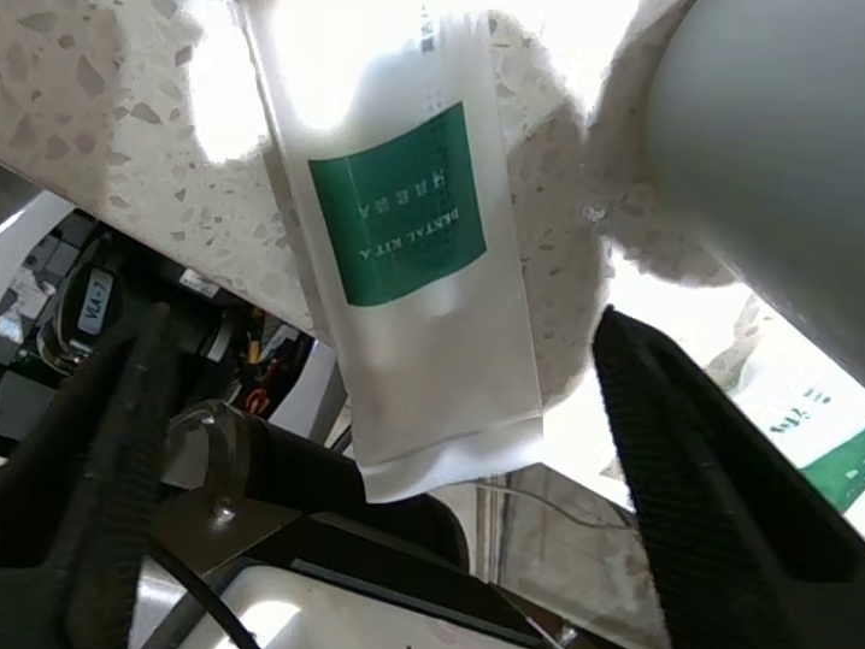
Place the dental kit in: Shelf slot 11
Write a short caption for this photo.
A robot gripper hovers over a packaged dental kit on a speckled countertop.

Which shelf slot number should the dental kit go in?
Slot 11

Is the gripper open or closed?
Open

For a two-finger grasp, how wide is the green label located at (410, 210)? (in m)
0.026 meters

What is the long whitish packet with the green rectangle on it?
A dental kit

